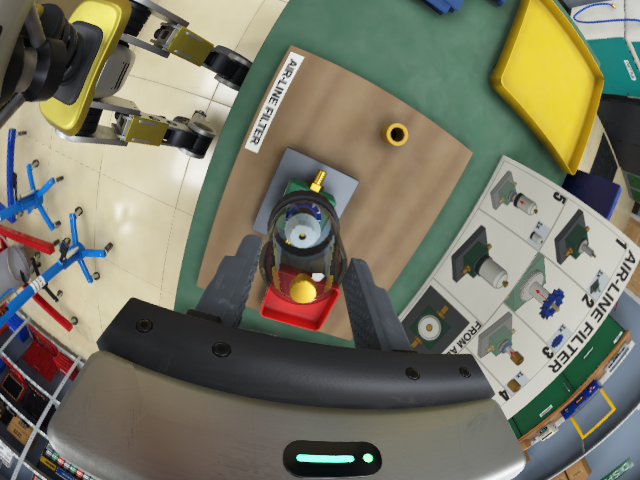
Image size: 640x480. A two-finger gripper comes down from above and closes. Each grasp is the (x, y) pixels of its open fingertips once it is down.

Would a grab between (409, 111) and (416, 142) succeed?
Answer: No

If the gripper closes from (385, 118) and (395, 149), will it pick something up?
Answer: Yes

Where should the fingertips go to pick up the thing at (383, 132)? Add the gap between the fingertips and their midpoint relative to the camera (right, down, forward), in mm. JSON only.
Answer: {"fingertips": [[390, 151], [392, 116]], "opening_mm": 51, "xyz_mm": [99, -146, 324]}

